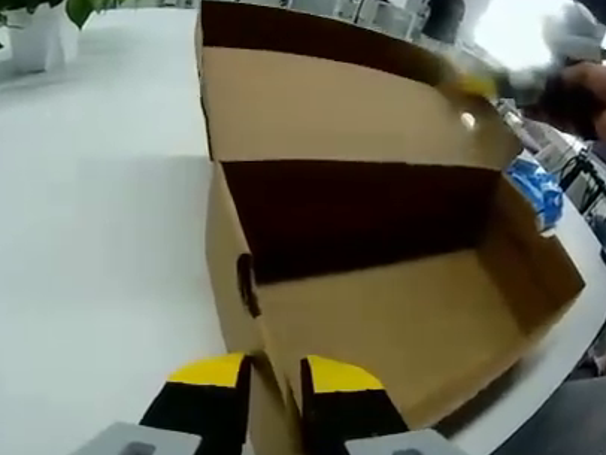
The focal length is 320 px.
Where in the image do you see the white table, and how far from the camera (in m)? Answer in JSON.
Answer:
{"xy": [9, 240], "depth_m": 0.168}

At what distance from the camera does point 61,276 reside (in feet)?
0.563

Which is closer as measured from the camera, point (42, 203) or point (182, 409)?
point (182, 409)

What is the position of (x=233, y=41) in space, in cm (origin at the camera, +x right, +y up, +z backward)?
(-5.8, 16.1, -23.2)

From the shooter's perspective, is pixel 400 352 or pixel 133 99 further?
pixel 133 99

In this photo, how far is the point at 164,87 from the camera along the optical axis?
1.245ft

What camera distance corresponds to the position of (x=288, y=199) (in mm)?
184

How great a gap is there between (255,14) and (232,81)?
0.074m

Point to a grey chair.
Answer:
(591, 449)

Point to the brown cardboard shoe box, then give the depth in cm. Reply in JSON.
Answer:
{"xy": [382, 315], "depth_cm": 21.1}

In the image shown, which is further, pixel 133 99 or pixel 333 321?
pixel 133 99

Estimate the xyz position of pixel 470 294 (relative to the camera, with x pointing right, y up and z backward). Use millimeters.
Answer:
(150, -61, -248)

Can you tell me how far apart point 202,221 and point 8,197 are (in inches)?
7.59

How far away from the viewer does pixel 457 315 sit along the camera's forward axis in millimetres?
229

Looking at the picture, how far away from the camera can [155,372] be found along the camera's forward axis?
6.21 inches

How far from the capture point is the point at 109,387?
5.53 inches

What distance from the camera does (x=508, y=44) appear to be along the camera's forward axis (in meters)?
3.213

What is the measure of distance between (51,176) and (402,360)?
1.087ft

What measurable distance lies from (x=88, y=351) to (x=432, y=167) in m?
0.258

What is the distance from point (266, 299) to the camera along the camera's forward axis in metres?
0.195
